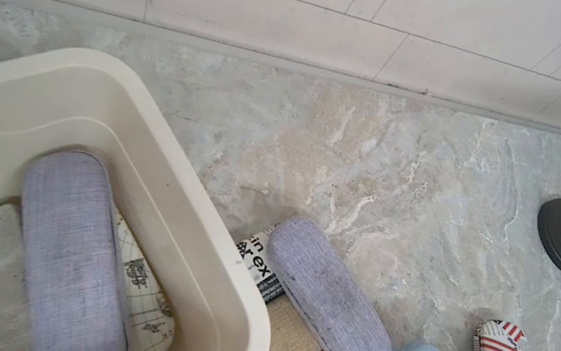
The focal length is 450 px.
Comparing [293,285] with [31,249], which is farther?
[293,285]

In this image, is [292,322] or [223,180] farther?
[223,180]

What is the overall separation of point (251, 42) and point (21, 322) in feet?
1.293

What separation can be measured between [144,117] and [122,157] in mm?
59

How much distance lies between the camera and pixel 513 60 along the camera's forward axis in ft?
2.102

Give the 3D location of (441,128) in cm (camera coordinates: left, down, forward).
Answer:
(-22.7, -6.0, 64.7)

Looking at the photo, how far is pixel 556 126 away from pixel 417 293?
44.0cm

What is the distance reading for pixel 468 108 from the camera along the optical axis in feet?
2.254

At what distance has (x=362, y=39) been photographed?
1.979 ft

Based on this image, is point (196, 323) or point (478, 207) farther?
point (478, 207)

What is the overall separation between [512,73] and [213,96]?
1.432 feet

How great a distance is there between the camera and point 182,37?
0.538 meters

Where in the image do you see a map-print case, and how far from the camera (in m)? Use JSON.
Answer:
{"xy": [142, 291], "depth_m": 0.339}

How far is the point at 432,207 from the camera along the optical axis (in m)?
0.582

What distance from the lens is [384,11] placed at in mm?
569

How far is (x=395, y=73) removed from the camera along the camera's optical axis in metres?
0.657

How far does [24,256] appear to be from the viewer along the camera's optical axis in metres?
0.301

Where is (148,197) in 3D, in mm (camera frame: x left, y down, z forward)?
(97, 16, 321)
